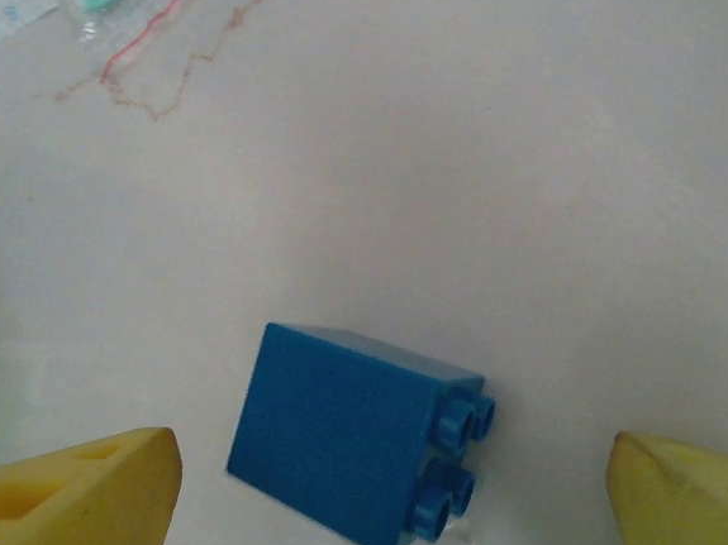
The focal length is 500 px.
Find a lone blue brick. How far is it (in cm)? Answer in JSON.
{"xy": [333, 435], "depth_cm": 8.8}
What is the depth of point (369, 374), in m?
0.09
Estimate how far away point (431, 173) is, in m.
0.12
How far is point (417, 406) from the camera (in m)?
0.08
